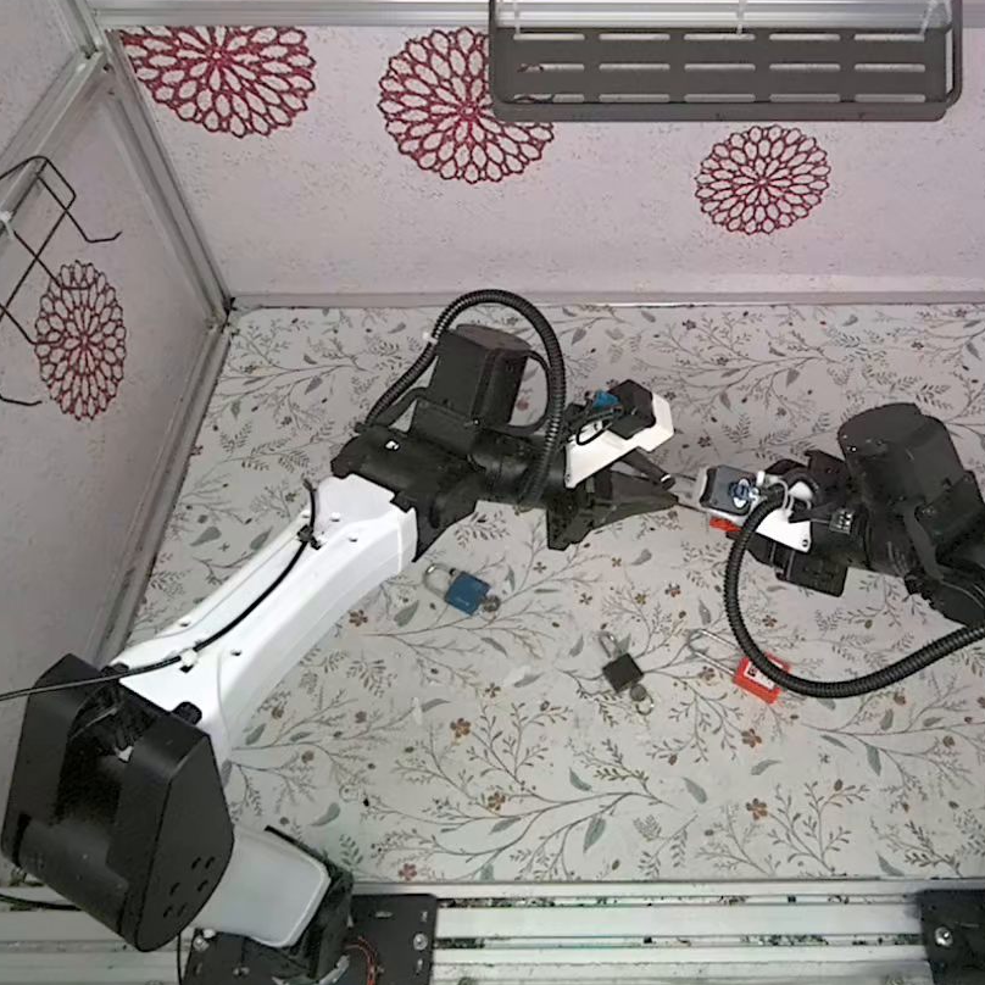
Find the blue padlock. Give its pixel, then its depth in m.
(467, 593), 0.957 m
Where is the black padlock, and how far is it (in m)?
(623, 669), 0.907 m
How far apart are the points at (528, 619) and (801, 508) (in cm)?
40.8
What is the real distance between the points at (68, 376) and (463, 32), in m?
0.553
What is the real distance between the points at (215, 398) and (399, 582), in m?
0.370
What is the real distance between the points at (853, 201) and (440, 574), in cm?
69.3
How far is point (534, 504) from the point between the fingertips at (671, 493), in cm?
12.3
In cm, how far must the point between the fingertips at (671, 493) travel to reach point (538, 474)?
12.8
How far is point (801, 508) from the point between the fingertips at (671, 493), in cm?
13.3
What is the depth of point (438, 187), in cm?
113.8
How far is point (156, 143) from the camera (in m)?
1.060
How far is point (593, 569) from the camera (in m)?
0.988
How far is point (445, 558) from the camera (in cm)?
98.9
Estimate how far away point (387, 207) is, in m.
1.160
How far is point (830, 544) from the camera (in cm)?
65.2
